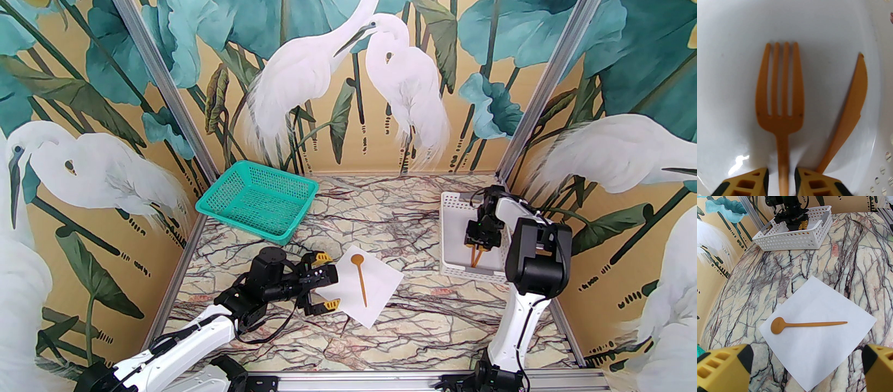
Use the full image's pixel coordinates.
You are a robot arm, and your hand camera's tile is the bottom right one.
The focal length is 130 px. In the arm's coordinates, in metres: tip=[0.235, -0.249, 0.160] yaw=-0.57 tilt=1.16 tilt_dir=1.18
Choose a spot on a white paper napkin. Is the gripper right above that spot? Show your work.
White paper napkin: pixel (818, 349)
Spot straight below the gripper: (833, 361)
Gap right in the image ~ -0.026 m
Gap up in the image ~ 0.028 m
Image right, in the arm's axes = (cos(yaw), sin(yaw)) = (cos(-0.57), sin(-0.57)) = (0.842, -0.540)
Image up, in the arm's axes = (-sin(yaw), cos(yaw)) = (0.540, 0.842)
Move = gap right * image right + gap up * image up = -0.026 * (0.842, -0.540) + 0.028 * (0.540, 0.842) = (-0.007, 0.038) m
Goal = tip + move = (0.235, -0.249) + (-0.007, 0.038) = (0.228, -0.211) m
Length of the move = sqrt((-0.007)**2 + 0.038**2) = 0.039 m
Lined up (within 0.02 m)? 0.039 >= 0.02, so no
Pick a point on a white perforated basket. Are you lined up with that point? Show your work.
White perforated basket: pixel (792, 242)
Spot straight below the gripper: (833, 361)
Gap right in the image ~ -0.076 m
Gap up in the image ~ 0.356 m
Image right, in the arm's axes = (cos(yaw), sin(yaw)) = (cos(-0.57), sin(-0.57)) = (0.842, -0.540)
Image up, in the arm's axes = (-sin(yaw), cos(yaw)) = (0.540, 0.842)
Move = gap right * image right + gap up * image up = -0.076 * (0.842, -0.540) + 0.356 * (0.540, 0.842) = (0.128, 0.341) m
Goal = tip + move = (0.235, -0.249) + (0.128, 0.341) = (0.363, 0.092) m
Length of the move = sqrt(0.128**2 + 0.341**2) = 0.364 m
Lined up (within 0.02 m)? 0.364 >= 0.02, so no
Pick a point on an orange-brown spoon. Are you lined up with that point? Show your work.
Orange-brown spoon: pixel (803, 325)
Spot straight below the gripper: (833, 361)
Gap right in the image ~ -0.055 m
Gap up in the image ~ 0.084 m
Image right, in the arm's axes = (cos(yaw), sin(yaw)) = (cos(-0.57), sin(-0.57)) = (0.842, -0.540)
Image up, in the arm's axes = (-sin(yaw), cos(yaw)) = (0.540, 0.842)
Move = gap right * image right + gap up * image up = -0.055 * (0.842, -0.540) + 0.084 * (0.540, 0.842) = (-0.001, 0.100) m
Goal = tip + move = (0.235, -0.249) + (-0.001, 0.100) = (0.234, -0.149) m
Length of the move = sqrt((-0.001)**2 + 0.100**2) = 0.100 m
Lined up (within 0.02 m)? 0.100 >= 0.02, so no
